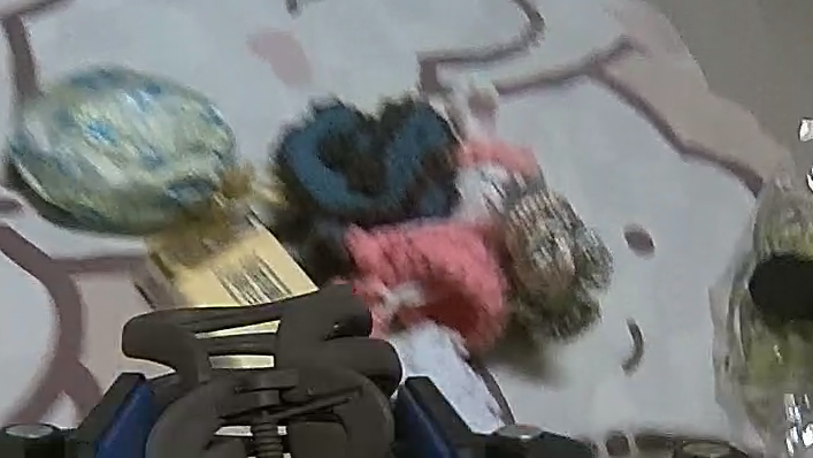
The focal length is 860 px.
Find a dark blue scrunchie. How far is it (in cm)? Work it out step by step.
Pixel: (366, 155)
Opposite edges: (276, 190), (457, 183)
Size in the image = √((457 − 276)² + (190 − 183)²) = 181 px
Actual size ≈ 7.9 cm
Distance from the camera = focal length × actual size / size in the image = 860 × 7.9 / 181 = 37.5 cm
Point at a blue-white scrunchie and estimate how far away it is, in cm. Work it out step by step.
Pixel: (119, 161)
Opposite edges: (11, 133), (243, 171)
Size in the image = √((243 − 11)² + (171 − 133)²) = 235 px
Actual size ≈ 9.8 cm
Distance from the camera = focal length × actual size / size in the image = 860 × 9.8 / 235 = 35.9 cm
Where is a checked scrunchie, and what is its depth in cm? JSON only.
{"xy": [550, 247], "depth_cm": 32.0}
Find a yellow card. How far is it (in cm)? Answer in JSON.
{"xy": [222, 271], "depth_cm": 32.2}
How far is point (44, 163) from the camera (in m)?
0.335
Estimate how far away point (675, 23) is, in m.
0.634
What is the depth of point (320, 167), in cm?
36.3
